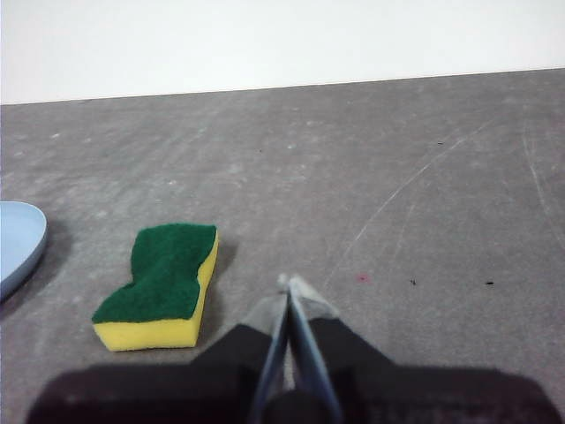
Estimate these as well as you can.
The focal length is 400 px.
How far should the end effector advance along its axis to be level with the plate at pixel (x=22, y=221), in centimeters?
25.6 cm from the fingertips.
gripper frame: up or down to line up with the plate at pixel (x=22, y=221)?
In the tool frame, the vertical direction toward the plate at pixel (x=22, y=221) is down.
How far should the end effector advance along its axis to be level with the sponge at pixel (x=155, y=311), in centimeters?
10.0 cm from the fingertips.
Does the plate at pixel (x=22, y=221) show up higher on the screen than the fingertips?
Yes.
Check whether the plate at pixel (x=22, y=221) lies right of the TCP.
No.
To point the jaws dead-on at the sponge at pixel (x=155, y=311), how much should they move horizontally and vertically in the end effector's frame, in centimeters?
The gripper should go 8.5 cm to the left and 8.0 cm down.
